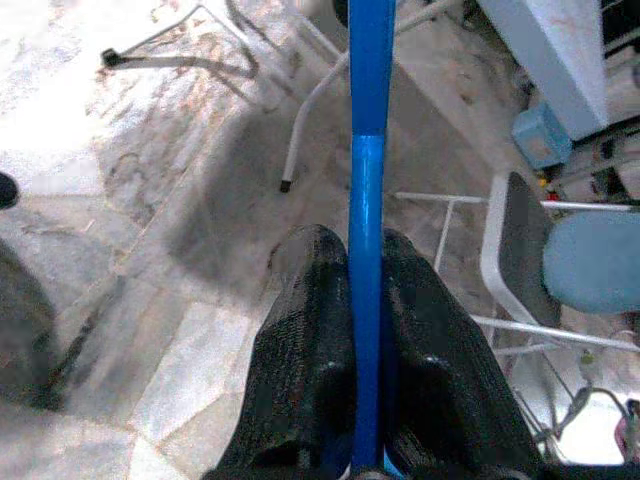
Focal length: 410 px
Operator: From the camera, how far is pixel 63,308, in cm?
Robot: ~73.2 cm
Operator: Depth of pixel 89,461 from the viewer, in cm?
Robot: ~71.1 cm
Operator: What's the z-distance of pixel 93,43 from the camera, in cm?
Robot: ~85.5 cm
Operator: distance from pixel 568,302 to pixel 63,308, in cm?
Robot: ~106.9 cm
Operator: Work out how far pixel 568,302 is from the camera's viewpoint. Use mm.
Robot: ~949 mm
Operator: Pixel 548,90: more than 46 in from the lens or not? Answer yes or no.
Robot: no
